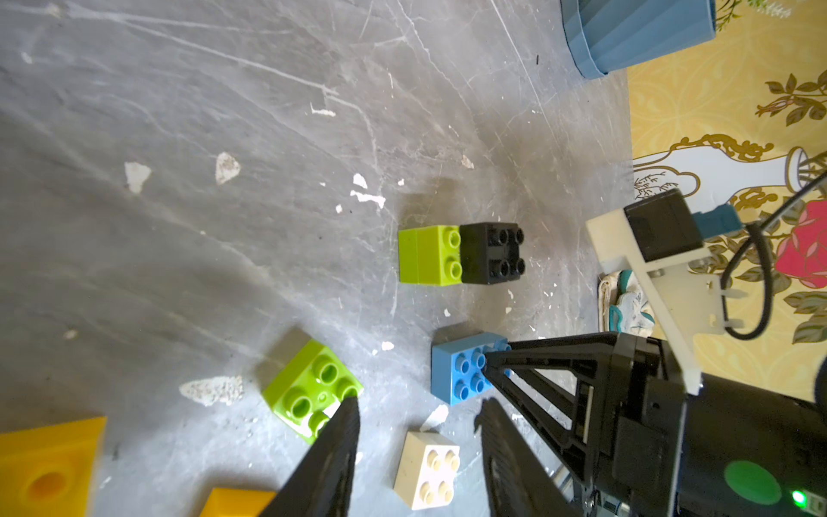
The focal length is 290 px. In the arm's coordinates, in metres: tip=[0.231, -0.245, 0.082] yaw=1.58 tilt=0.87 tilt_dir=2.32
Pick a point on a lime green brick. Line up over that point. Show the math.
Lime green brick: at (314, 383)
Where the gripper would land: (340, 372)
Offset right in the picture ≈ -0.011 m
Offset up in the picture ≈ -0.003 m
Picture right, in the arm's axes = (cos(yaw), sin(yaw)) = (cos(1.58), sin(1.58)) = (-0.009, 1.000)
Picture up, in the arm's axes = (-sin(yaw), cos(yaw)) = (-1.000, -0.009)
Move = offset right × picture right + offset up × picture up = -0.011 × (-0.009, 1.000) + (-0.003) × (-1.000, -0.009) = (0.003, -0.011) m
Target = tip + move = (0.231, -0.245) + (0.003, -0.011) = (0.234, -0.256) m
Length of the move = √(0.003² + (-0.011)²) = 0.011 m
Lined up before the move (within 0.02 m)? 0.011 < 0.02, so yes
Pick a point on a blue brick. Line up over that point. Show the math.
Blue brick: at (458, 359)
Where the gripper would land: (340, 372)
Offset right in the picture ≈ 0.084 m
Offset up in the picture ≈ -0.010 m, after correcting for the viewing angle (in raw pixels, the point is above the landing spot)
Picture right, in the arm's axes = (cos(yaw), sin(yaw)) = (cos(1.58), sin(1.58)) = (-0.009, 1.000)
Picture up, in the arm's axes = (-sin(yaw), cos(yaw)) = (-1.000, -0.009)
Move = offset right × picture right + offset up × picture up = 0.084 × (-0.009, 1.000) + (-0.010) × (-1.000, -0.009) = (0.009, 0.084) m
Target = tip + move = (0.231, -0.245) + (0.009, 0.084) = (0.240, -0.161) m
Length of the move = √(0.009² + 0.084²) = 0.084 m
Lined up before the move (within 0.02 m)? 0.084 ≥ 0.02, so no
